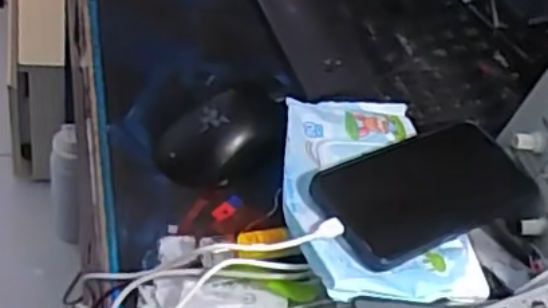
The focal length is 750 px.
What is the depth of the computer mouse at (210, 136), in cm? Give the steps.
Endpoints: (165, 176), (277, 101)
Real size ≈ 10.0 cm
Size in the image = √((277 - 165)² + (176 - 101)²) = 135 px
Distance from the camera = focal length × real size / size in the image = 750 × 10.0 / 135 = 55.6 cm
